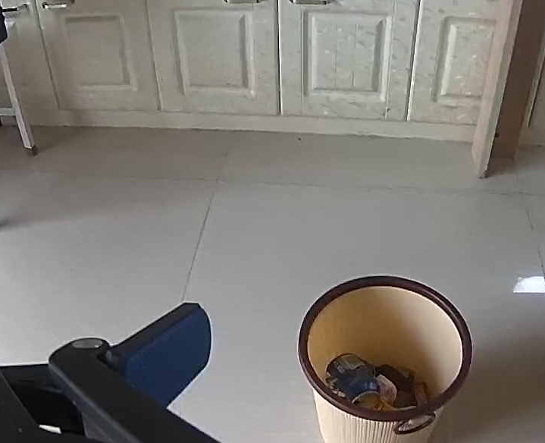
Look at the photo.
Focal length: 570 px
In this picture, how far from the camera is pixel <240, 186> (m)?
From the viewpoint of this photo, pixel <240, 186> is 1.43m away.
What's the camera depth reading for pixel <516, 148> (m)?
Pixel <516, 148> is at a depth of 1.42m.
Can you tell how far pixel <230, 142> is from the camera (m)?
From the viewpoint of this photo, pixel <230, 142> is 1.57m away.
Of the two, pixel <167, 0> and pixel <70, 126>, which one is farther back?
Between pixel <167, 0> and pixel <70, 126>, the more distant from the lens is pixel <70, 126>.
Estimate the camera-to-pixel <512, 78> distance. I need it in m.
Looking through the camera, pixel <512, 78> is about 1.24m away.
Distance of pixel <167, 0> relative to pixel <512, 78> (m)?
The Euclidean distance from pixel <512, 78> to pixel <167, 0> measures 0.88m.
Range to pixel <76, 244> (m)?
The estimated depth of pixel <76, 244> from the camera is 1.32m.
